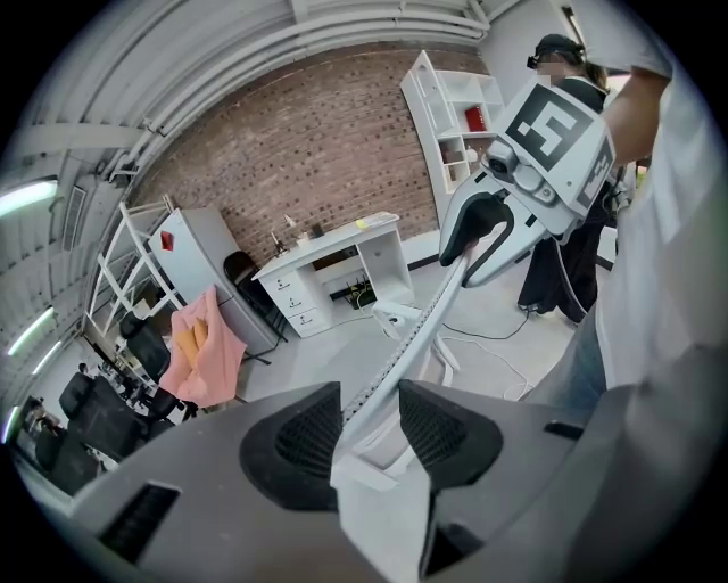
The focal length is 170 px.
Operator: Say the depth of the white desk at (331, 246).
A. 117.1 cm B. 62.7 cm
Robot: A.
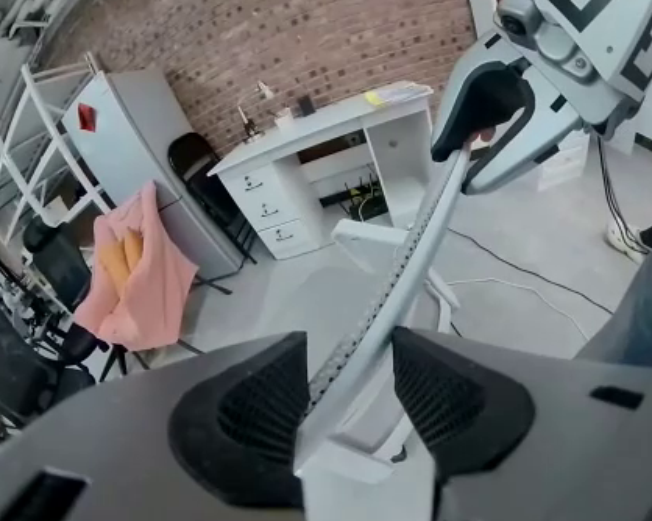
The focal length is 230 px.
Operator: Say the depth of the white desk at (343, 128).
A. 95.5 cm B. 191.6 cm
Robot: A.
